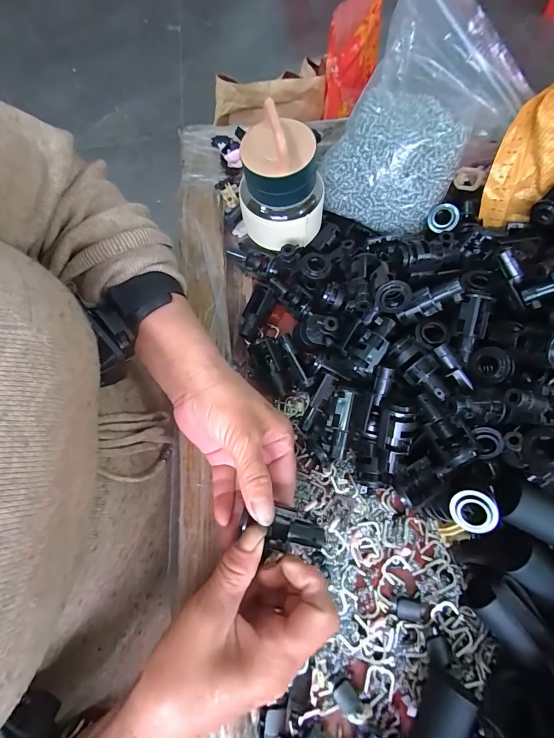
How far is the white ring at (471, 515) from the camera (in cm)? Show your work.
Opposite edges: (449, 512), (499, 512)
Actual span ≈ 3.2 cm
Span in the image = 499 - 449 = 50 px
Focal length ≈ 350 px
Distance = focal length × actual span / span in the image = 350 × 3.2 / 50 = 22.4 cm
